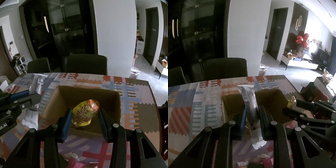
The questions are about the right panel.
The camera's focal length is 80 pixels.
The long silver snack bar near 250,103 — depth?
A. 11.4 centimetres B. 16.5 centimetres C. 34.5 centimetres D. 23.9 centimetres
A

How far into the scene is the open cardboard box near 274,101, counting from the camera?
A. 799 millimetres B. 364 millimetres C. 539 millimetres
B

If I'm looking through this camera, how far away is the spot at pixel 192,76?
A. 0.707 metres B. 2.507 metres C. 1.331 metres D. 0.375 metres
C

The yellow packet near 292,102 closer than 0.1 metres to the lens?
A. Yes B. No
B

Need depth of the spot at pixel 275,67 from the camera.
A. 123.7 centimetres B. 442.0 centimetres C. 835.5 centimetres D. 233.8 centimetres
D

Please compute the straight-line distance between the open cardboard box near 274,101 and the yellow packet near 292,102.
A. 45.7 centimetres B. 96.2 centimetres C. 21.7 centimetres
C

